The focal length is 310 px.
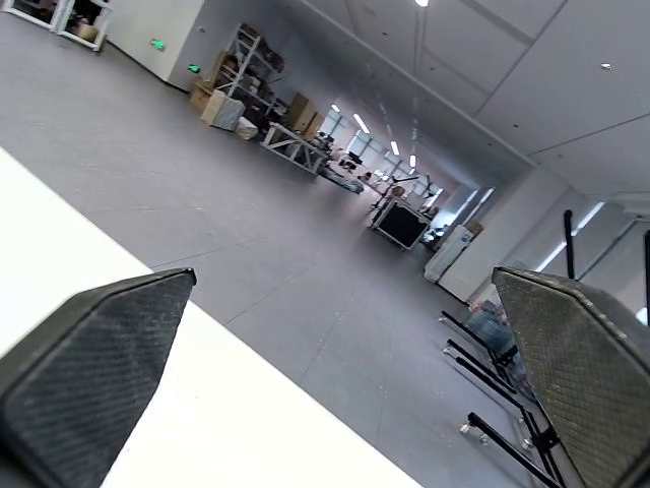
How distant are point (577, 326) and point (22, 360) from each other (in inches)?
3.97

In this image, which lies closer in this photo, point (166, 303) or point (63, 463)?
point (63, 463)

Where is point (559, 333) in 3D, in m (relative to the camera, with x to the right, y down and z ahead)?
(0.050, 0.017, 0.070)

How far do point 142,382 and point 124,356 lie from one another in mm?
10

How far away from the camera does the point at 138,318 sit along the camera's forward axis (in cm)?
7.2

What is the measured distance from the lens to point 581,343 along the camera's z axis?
6.3 centimetres

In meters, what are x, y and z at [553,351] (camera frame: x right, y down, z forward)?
(0.050, 0.021, 0.072)

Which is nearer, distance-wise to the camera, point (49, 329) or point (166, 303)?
point (49, 329)

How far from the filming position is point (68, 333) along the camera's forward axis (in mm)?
54

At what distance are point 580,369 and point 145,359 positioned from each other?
3.82 inches

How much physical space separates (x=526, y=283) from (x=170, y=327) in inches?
3.84

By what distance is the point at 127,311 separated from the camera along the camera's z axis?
0.226 feet

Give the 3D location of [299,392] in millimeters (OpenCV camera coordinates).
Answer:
(-60, 214, 493)

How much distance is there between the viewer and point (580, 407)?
0.208ft

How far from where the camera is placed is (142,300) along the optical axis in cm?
7.4

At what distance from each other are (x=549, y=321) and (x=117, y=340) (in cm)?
9.7

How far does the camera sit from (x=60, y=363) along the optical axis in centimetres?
5.1

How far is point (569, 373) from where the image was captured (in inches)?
2.62

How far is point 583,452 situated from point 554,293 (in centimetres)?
3.3

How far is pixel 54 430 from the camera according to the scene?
50 millimetres
